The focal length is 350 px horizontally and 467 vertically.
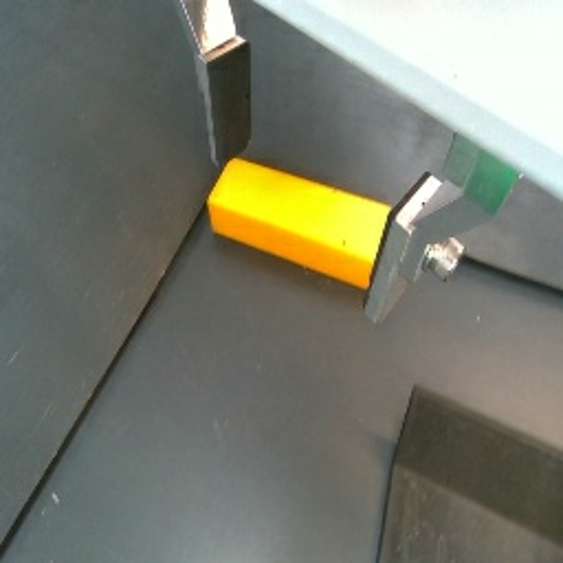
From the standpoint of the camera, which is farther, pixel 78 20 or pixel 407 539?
pixel 78 20

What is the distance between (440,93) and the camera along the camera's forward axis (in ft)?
0.21

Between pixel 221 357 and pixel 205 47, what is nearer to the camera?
pixel 205 47

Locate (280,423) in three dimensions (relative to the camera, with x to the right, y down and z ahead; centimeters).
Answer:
(0.4, 7.3, 23.9)

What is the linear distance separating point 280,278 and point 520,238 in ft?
0.65

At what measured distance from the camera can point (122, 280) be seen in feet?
0.88

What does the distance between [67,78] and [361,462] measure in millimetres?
296

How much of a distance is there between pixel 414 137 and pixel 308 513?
9.39 inches

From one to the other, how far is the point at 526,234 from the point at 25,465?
1.260 feet

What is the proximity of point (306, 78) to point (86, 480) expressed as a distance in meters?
0.30

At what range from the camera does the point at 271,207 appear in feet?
0.95

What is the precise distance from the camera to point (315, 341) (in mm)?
267

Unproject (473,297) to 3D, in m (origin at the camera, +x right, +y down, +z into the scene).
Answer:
(0.164, 0.009, 0.282)

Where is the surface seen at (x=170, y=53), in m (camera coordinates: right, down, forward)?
(-0.097, -0.161, 0.319)

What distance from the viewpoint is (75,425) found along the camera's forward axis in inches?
9.52

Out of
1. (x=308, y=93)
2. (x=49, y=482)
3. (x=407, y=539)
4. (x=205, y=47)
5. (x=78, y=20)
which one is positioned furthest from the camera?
(x=308, y=93)

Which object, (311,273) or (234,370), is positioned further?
(311,273)

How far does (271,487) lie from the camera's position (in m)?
0.22

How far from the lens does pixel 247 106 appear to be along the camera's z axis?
0.553ft

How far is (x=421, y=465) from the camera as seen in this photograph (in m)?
0.21

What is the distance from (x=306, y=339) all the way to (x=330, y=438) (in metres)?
0.06

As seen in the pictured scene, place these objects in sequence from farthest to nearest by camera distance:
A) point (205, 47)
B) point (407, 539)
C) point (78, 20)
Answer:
point (78, 20), point (407, 539), point (205, 47)

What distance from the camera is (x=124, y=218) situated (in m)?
0.27
